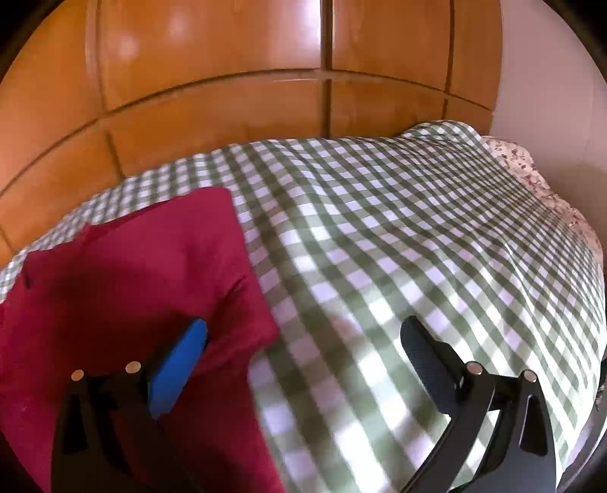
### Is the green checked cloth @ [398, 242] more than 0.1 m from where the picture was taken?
yep

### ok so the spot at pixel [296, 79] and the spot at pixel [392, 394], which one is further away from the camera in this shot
the spot at pixel [296, 79]

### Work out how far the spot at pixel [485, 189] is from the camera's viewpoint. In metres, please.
0.306 m

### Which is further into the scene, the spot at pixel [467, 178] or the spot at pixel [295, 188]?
the spot at pixel [467, 178]

